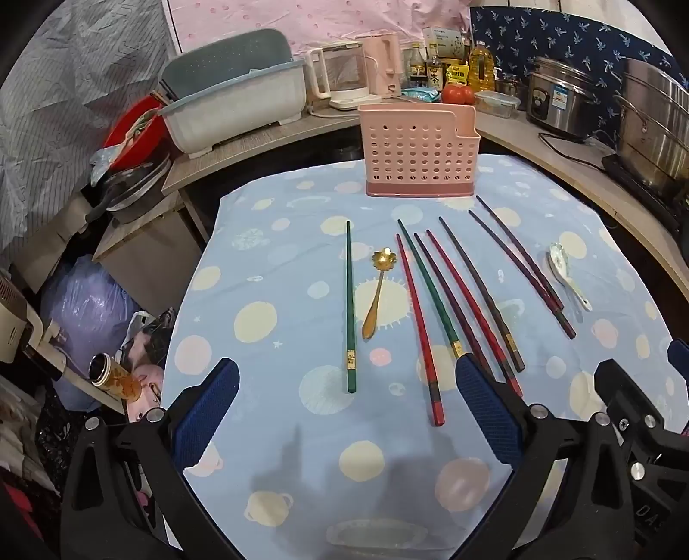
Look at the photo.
Input: Say the depth of the surface at (377, 259).
Output: 31.1 centimetres
Input: Say the depth of the surface at (294, 211).
Output: 41.9 centimetres
Input: Say the depth of the surface at (278, 415).
Output: 20.5 centimetres
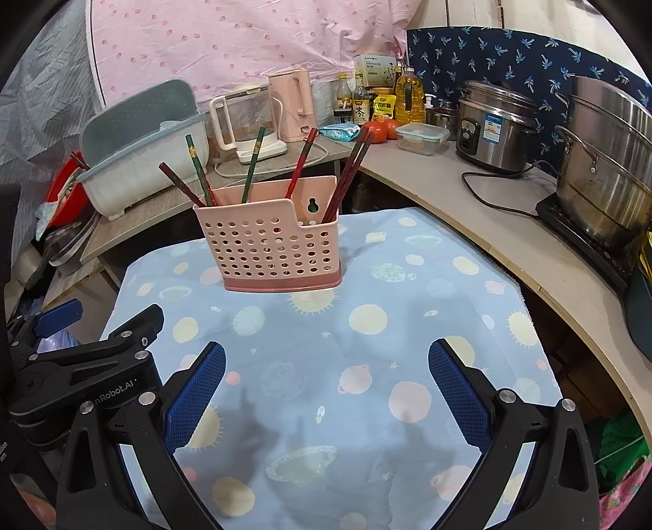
Input: Say the depth of the surface at (362, 142).
Output: 27.7 centimetres
Input: Say the depth of the surface at (330, 102).
Output: 89.0 centimetres
Input: Say the depth of the surface at (504, 347).
Output: 26.4 centimetres
